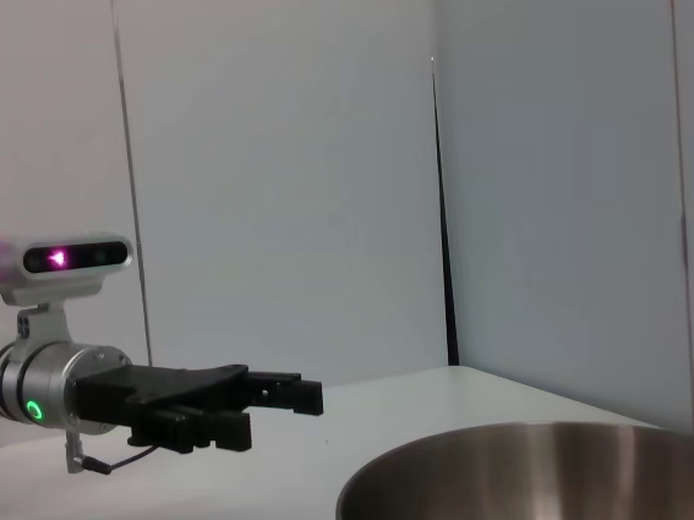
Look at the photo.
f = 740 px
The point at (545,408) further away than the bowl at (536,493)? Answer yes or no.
Yes
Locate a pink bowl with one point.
I don't see the pink bowl anywhere in the frame.
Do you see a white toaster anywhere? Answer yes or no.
No
